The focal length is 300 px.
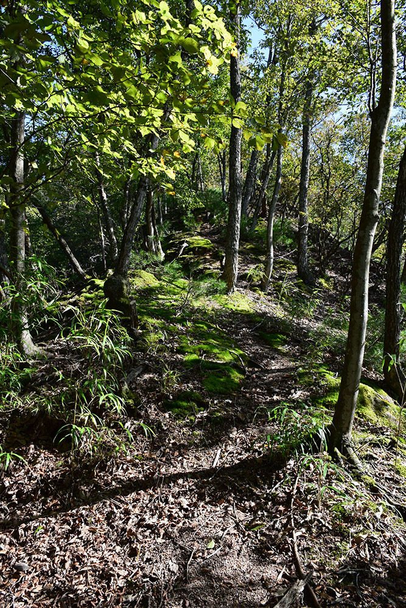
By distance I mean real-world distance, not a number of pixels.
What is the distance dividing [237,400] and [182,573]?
6.70 ft

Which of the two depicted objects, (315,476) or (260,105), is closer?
(315,476)

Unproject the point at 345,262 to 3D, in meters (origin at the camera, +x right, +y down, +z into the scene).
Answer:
(6.69, -1.93, 14.20)

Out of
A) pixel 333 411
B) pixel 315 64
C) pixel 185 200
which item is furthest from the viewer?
pixel 185 200

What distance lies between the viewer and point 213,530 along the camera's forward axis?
247cm

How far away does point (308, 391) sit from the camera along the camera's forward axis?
413 cm

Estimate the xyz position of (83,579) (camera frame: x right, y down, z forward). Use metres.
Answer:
(-0.83, 1.90, 2.09)

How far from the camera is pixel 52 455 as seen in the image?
9.36 feet

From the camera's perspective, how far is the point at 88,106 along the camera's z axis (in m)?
2.79

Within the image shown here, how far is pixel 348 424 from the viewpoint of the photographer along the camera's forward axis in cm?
296

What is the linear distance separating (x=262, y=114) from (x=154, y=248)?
5.18 m

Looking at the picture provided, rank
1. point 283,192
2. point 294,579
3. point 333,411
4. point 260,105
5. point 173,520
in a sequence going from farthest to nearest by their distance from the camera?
point 283,192 → point 260,105 → point 333,411 → point 173,520 → point 294,579

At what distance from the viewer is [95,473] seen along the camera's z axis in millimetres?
2764

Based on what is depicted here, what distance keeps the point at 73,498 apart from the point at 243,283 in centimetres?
733

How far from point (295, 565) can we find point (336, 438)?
1.19 metres

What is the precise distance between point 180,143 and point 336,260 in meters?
13.7

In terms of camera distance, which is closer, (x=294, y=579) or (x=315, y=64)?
(x=294, y=579)

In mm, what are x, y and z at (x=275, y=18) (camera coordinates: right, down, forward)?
(1859, -7333, 7754)

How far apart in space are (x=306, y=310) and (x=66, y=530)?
19.8 feet

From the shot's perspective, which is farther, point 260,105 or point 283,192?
point 283,192

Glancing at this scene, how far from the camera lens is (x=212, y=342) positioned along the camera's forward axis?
5.19 metres

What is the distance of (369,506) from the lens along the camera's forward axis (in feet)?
8.33

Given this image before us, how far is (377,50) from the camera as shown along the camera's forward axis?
3.43 metres
